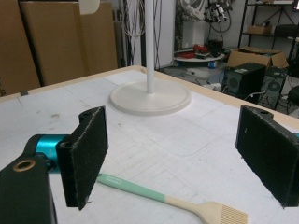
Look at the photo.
Estimate the camera's range to the stand near (149, 95). Answer in centimetres. A rough figure will do. Just the number. -> 52
Looking at this photo, would you say the point at (97, 191) is nearer to the camera than the point at (117, 67)? -> Yes
What's the distance from my viewpoint to the point at (169, 193)? Answer in centimetres. A rough figure will do. Just the number. -> 26
